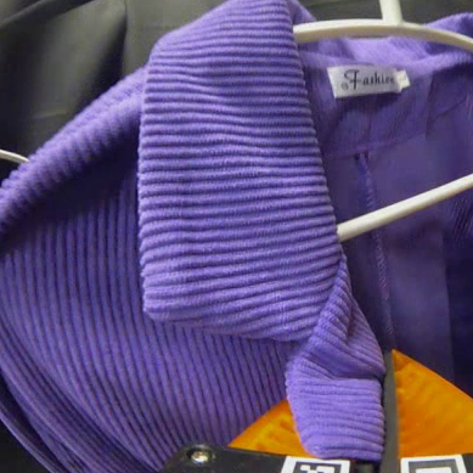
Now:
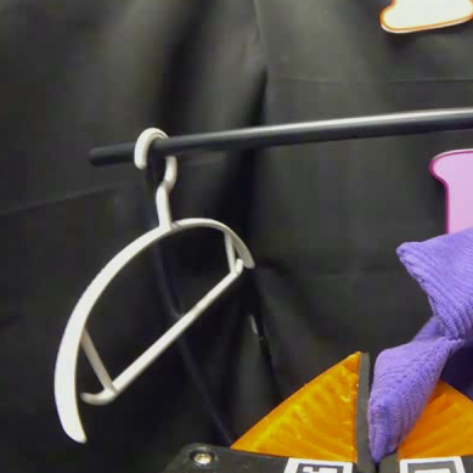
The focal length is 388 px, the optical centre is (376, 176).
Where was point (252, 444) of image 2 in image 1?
on the gripper
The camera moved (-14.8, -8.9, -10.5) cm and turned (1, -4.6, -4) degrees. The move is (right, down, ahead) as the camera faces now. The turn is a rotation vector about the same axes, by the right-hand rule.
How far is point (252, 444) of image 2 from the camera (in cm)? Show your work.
In image 1: it moves with the camera, so can't triangulate
Depth by eye ≈ 7.1 cm
